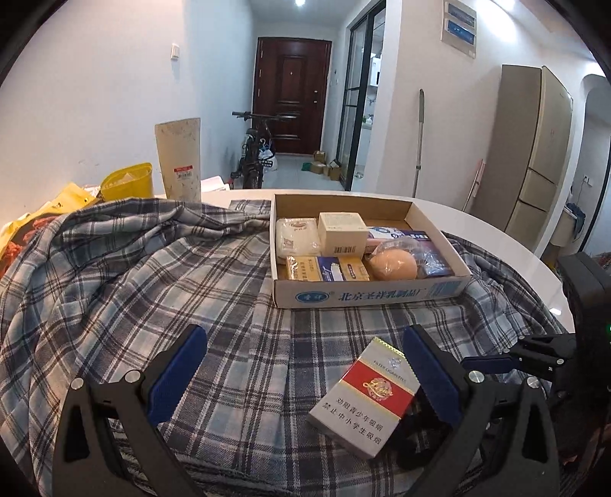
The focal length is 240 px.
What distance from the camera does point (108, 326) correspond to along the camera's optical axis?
16.1 cm

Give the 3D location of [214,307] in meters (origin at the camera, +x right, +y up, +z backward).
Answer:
(-0.092, -0.050, -0.223)

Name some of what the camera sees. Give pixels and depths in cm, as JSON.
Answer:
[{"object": "pack", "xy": [363, 398], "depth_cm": 13.9}]

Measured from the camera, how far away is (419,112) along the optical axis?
1.184 m

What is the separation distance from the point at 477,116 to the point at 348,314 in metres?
1.918

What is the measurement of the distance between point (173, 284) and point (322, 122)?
4084mm

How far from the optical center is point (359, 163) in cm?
259.3

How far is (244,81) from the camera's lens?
2.382 metres

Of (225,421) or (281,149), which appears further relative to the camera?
(281,149)

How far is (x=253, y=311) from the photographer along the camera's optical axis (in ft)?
0.714

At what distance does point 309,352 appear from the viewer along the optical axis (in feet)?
0.635

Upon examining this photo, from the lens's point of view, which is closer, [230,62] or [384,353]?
[384,353]

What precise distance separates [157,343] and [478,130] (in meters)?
2.088

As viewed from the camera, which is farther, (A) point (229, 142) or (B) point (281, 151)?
(B) point (281, 151)

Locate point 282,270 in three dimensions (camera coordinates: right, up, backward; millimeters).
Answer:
(-25, -14, -263)

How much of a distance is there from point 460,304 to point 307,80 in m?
4.112

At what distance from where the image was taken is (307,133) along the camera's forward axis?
143.96 inches

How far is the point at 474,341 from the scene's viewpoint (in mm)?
198
